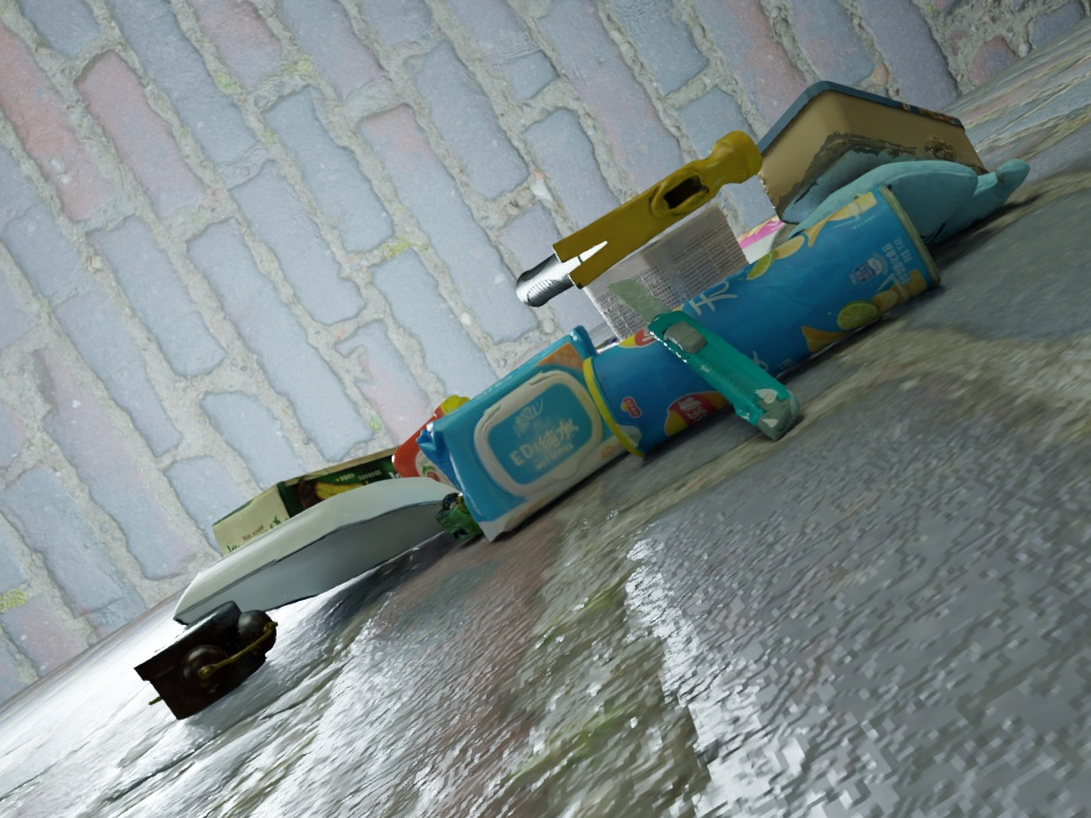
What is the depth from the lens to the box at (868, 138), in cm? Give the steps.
Edges: (759, 177), (962, 124)
Real size across the line of sight ≈ 15.0 cm
Apparent size = √((962 − 759)² + (177 − 124)²) = 210 px
Focal length ≈ 1050 px
Depth = focal length × real size / apparent size = 1050 × 15.0 / 210 = 75.0 cm
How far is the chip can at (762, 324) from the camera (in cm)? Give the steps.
Edges: (600, 414), (917, 232)
Real size across the line of sight ≈ 22.3 cm
Apparent size = √((917 − 600)² + (414 − 232)²) = 366 px
Depth = focal length × real size / apparent size = 1050 × 22.3 / 366 = 64.0 cm
